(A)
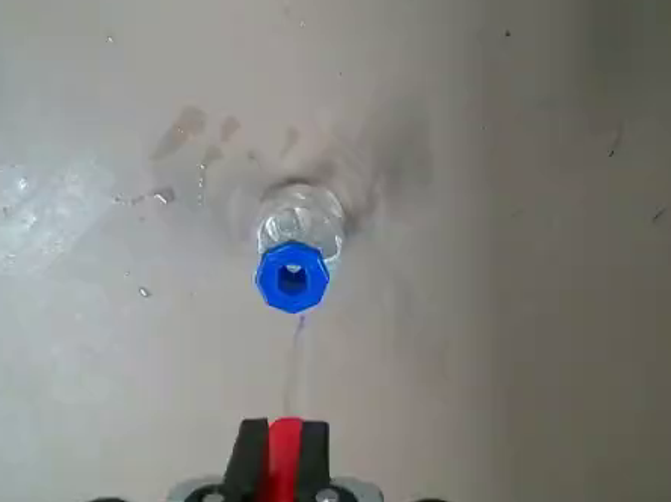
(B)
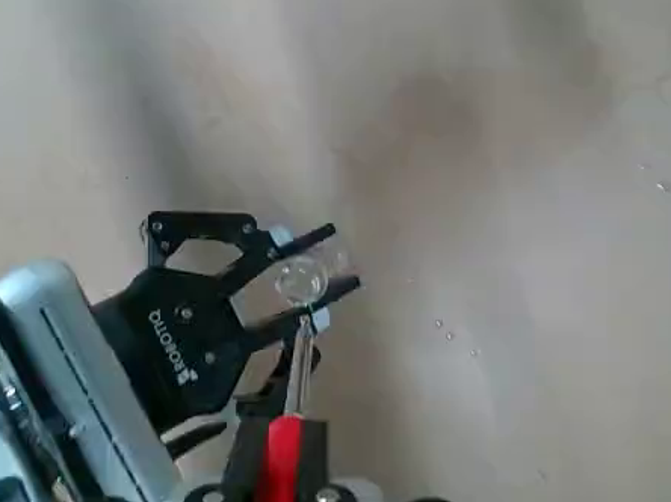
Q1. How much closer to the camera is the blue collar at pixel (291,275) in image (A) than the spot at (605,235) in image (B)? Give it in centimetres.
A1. 10.8 centimetres

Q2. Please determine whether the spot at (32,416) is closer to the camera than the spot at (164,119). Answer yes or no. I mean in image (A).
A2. no

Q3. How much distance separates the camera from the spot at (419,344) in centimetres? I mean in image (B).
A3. around 48.4 centimetres

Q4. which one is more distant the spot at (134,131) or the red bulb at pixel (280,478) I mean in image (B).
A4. the spot at (134,131)

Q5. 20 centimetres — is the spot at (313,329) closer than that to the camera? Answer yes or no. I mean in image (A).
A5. no

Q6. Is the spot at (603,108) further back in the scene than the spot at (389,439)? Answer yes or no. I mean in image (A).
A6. no

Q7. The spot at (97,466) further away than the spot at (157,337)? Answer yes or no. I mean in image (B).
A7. no

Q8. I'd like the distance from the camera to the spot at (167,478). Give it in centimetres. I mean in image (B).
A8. around 22.5 centimetres

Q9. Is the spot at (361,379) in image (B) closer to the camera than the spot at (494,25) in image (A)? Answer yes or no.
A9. no

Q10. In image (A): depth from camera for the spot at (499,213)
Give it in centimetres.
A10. around 38.6 centimetres

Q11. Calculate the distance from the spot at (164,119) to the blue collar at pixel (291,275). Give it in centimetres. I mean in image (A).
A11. around 14.7 centimetres

